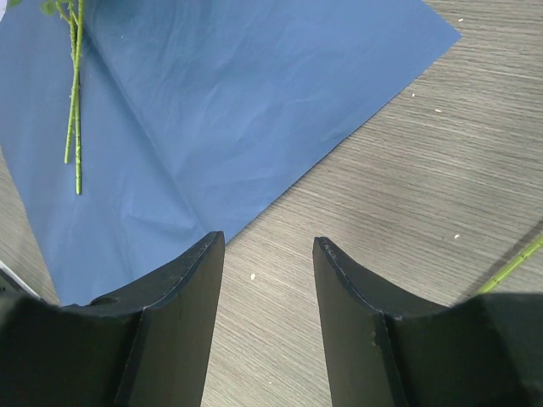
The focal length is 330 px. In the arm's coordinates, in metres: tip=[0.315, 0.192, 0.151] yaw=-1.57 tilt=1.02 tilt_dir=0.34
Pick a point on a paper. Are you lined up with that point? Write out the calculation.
Paper: at (215, 99)
Where the gripper would land if lowered straight down: (348, 235)
Offset right in the picture: about -0.131 m
Offset up in the picture: about 0.131 m
Picture right, in the arm's axes = (cos(yaw), sin(yaw)) = (cos(-1.57), sin(-1.57)) = (0.001, -1.000)
Picture up, in the arm's axes = (-sin(yaw), cos(yaw)) = (1.000, 0.001)
Move = offset right * picture right + offset up * picture up = -0.131 * (0.001, -1.000) + 0.131 * (1.000, 0.001) = (0.131, 0.131) m
Goal = tip + move = (0.315, 0.192) + (0.131, 0.131) = (0.446, 0.323) m
Length of the move = sqrt(0.131^2 + 0.131^2) = 0.185 m
Lined up (within 0.02 m)? 0.185 >= 0.02, so no
